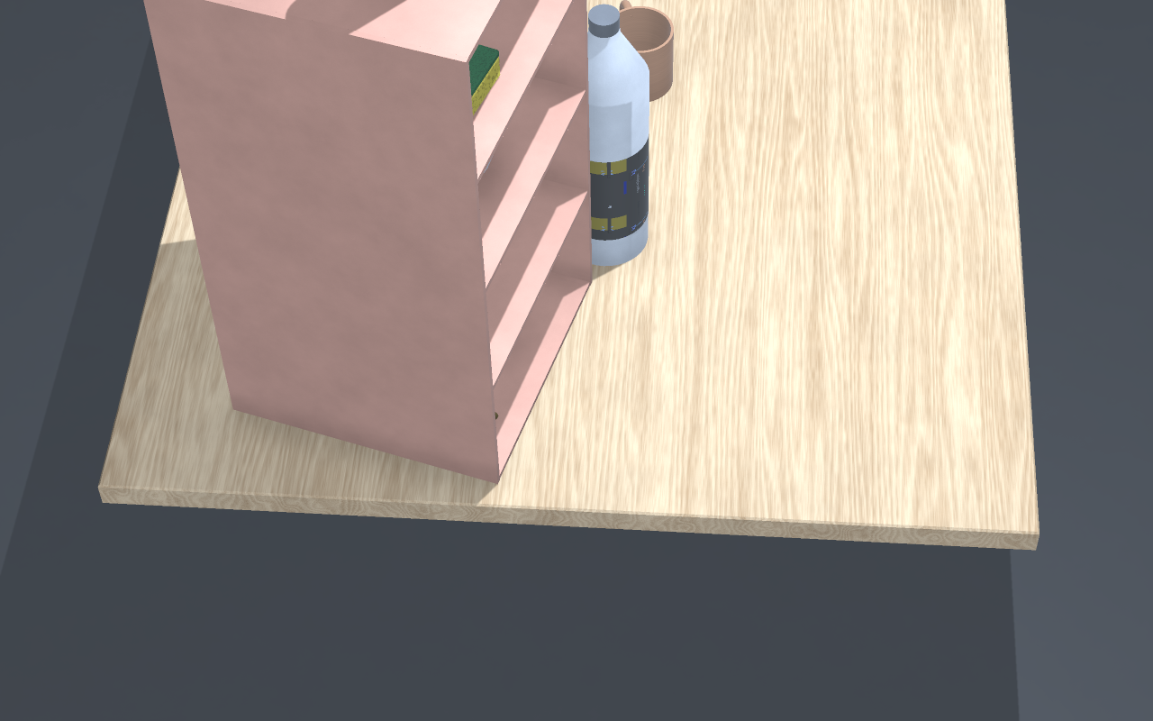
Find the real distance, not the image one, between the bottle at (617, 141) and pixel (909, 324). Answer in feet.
about 1.2 feet
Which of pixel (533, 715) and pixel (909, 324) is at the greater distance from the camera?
pixel (533, 715)
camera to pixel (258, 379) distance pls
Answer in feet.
about 7.3 feet
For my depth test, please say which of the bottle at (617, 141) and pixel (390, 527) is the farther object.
pixel (390, 527)
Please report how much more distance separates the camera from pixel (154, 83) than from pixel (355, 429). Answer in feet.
about 4.3 feet
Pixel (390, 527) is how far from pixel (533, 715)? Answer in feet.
about 1.1 feet
